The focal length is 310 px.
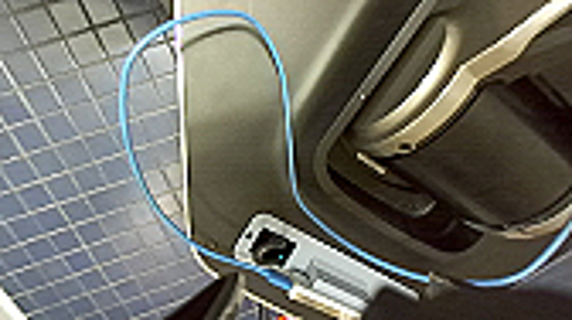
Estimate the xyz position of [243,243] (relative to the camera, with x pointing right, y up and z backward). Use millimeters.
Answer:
(-36, -70, -282)

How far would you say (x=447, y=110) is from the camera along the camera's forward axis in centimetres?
19.2

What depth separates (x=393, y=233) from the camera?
0.289 m

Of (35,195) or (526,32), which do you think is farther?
(35,195)

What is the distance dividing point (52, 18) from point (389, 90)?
0.568 m

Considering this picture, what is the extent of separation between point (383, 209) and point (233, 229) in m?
0.161

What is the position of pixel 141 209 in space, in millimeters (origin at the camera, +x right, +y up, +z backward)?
(-292, -85, -629)

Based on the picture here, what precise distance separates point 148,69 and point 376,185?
44.2cm

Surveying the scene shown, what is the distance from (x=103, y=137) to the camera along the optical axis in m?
0.571

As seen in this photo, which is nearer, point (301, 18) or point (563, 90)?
point (563, 90)

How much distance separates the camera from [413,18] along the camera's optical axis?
223 mm

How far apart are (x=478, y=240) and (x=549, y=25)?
220mm

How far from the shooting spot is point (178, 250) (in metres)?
0.678

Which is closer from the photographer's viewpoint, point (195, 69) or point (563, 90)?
point (563, 90)

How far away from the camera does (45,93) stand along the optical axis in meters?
0.533

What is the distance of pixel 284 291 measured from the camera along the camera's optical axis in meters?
0.298

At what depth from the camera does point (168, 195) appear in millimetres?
624

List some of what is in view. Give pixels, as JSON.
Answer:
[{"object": "thin blue cable", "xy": [124, 127]}]
